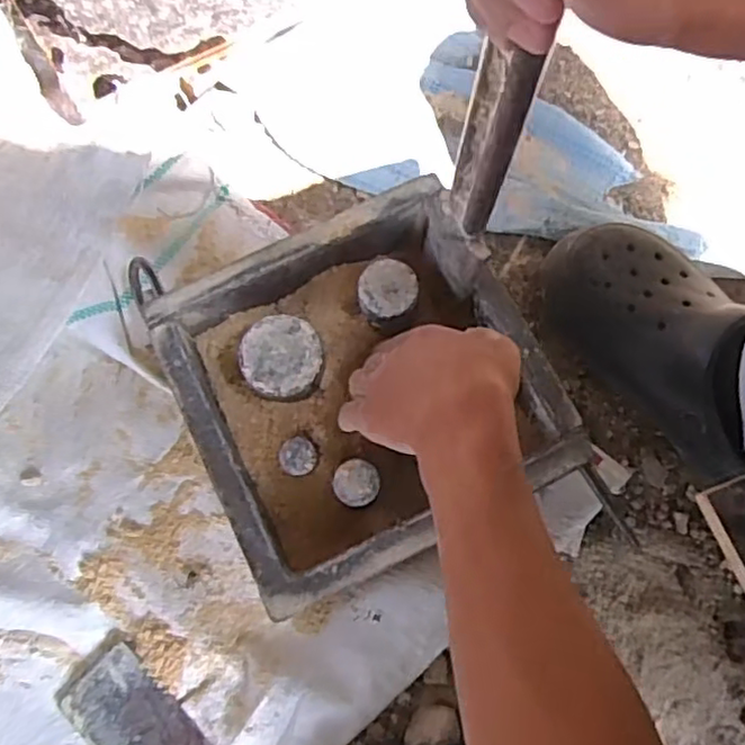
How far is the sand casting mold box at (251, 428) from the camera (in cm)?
51.4
